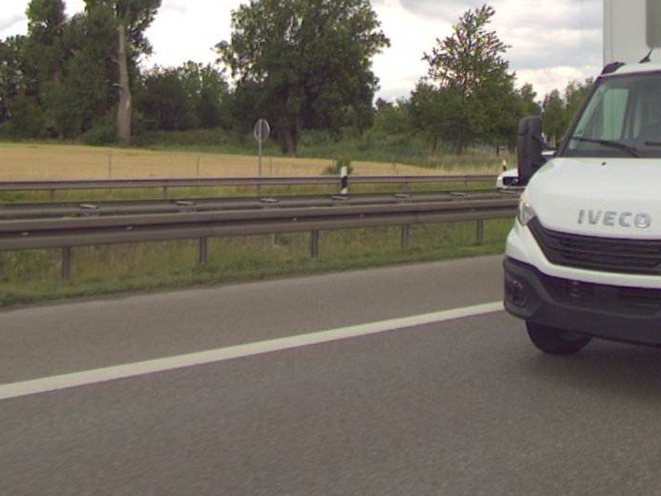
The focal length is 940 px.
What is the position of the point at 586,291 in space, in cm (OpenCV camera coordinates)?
(170, 27, 657)

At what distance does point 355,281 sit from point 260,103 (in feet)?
214

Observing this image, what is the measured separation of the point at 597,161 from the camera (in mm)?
7062

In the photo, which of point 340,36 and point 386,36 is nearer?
point 340,36

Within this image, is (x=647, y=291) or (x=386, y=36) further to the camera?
(x=386, y=36)

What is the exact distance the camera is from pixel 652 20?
28.0 ft

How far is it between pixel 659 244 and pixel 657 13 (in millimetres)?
3000

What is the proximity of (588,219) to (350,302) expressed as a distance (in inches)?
134

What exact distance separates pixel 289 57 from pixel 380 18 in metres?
10.1

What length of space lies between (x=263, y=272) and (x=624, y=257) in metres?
5.72

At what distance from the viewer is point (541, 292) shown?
23.0 ft

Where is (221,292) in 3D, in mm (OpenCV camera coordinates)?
(-1185, 459, 10017)

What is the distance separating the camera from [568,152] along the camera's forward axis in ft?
26.1

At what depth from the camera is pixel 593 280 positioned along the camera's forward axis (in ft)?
22.0

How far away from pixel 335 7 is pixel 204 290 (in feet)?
227

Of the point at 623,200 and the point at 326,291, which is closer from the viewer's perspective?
the point at 623,200

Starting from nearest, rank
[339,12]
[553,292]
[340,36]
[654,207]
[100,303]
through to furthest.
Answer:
[654,207], [553,292], [100,303], [340,36], [339,12]

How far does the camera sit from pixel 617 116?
8.00 metres

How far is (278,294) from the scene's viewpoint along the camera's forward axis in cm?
990

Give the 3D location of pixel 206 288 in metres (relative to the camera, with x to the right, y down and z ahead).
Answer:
(-1.36, 0.42, 10.26)

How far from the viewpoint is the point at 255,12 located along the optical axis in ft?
247

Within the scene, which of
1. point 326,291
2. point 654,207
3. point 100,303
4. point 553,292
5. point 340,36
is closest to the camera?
point 654,207

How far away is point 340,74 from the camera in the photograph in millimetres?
73214
